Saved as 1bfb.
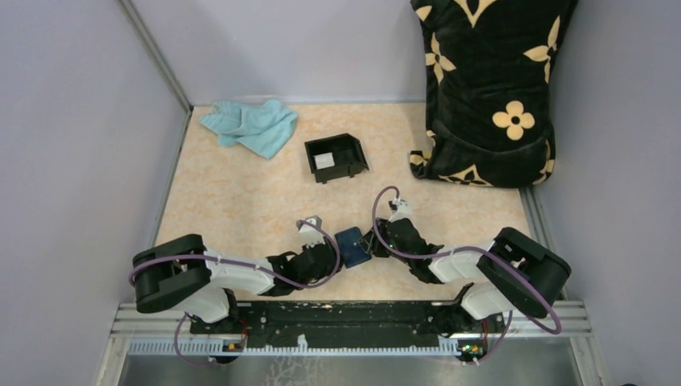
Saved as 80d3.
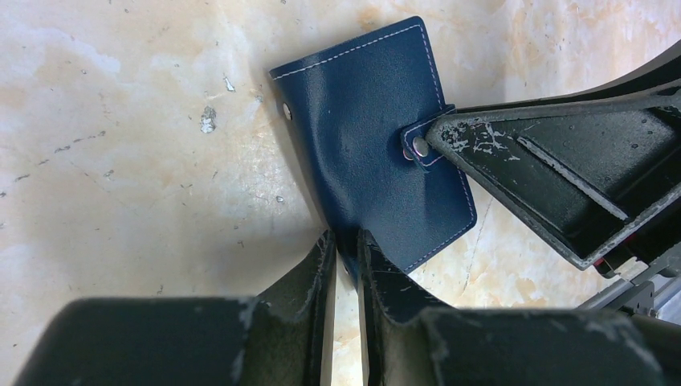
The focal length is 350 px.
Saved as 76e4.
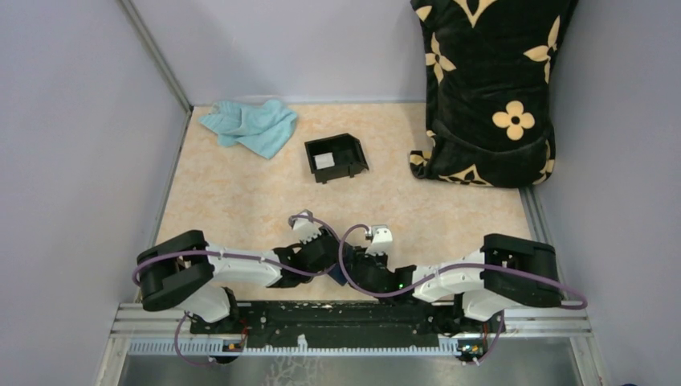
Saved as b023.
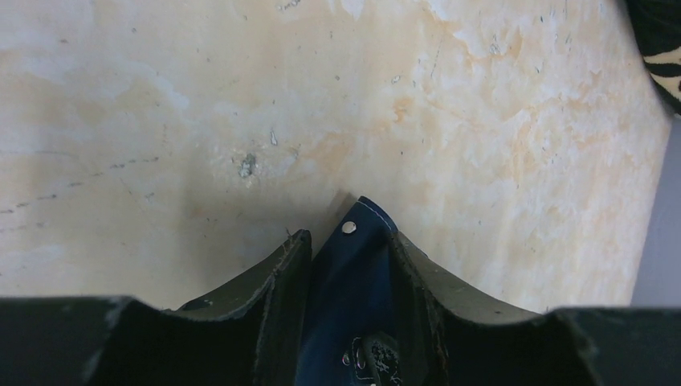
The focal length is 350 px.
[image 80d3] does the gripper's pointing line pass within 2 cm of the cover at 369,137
Nope
